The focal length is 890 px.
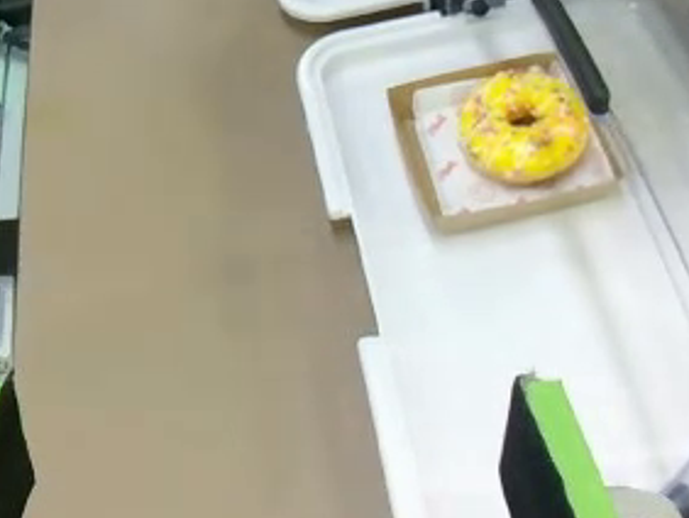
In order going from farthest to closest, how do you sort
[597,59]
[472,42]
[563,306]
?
[472,42] → [563,306] → [597,59]

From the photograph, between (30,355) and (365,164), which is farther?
(365,164)

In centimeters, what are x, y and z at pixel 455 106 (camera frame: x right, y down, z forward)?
(8.6, -11.4, 66.5)

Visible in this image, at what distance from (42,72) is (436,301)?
1.411ft

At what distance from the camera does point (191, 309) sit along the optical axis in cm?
61.1

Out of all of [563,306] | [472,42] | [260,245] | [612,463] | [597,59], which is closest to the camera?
[597,59]

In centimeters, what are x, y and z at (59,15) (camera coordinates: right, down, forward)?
(-27.5, -23.5, 80.7)

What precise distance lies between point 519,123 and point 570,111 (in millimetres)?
39

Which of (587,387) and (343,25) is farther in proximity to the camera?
(343,25)

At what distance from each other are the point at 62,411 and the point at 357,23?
0.410 meters

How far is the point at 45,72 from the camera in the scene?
76.5 centimetres

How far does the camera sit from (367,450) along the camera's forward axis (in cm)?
54.3

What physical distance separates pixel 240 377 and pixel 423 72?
288 millimetres

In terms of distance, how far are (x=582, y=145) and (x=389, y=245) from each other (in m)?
0.157

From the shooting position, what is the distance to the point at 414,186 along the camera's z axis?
2.097ft

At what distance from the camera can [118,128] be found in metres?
0.715

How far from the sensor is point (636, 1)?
1.579ft

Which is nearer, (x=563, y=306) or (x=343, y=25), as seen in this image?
(x=563, y=306)

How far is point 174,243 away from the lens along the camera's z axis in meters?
0.644

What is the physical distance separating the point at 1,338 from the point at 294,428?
14.26 inches

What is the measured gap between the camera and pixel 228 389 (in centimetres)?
57.5

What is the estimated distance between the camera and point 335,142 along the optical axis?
649mm

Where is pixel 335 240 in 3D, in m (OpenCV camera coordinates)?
(-0.006, -0.013, 0.632)
